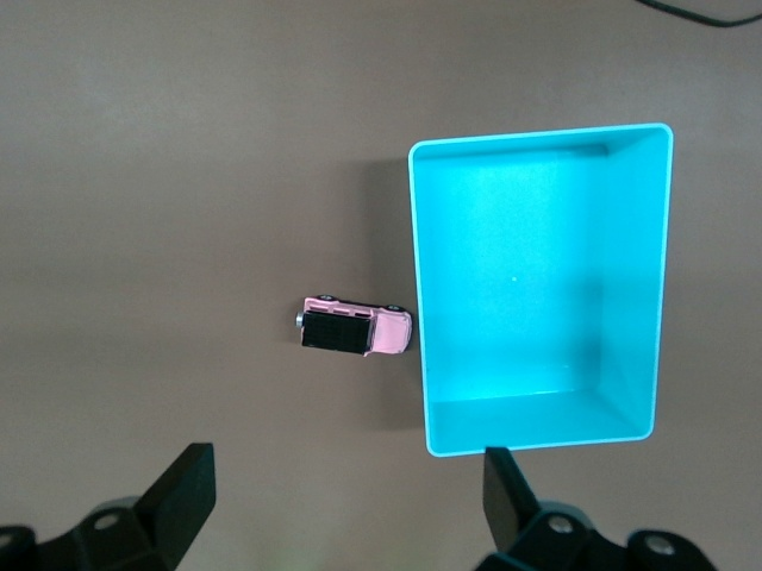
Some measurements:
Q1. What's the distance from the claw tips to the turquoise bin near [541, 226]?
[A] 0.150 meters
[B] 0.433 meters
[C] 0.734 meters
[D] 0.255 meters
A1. B

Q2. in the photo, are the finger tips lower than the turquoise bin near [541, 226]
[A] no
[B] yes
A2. B

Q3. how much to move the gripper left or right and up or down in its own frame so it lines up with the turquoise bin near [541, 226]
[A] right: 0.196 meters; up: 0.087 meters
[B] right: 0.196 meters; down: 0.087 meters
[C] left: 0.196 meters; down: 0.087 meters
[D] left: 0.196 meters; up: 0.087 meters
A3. A

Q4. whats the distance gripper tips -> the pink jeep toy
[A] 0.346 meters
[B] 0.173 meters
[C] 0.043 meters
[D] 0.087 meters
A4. A

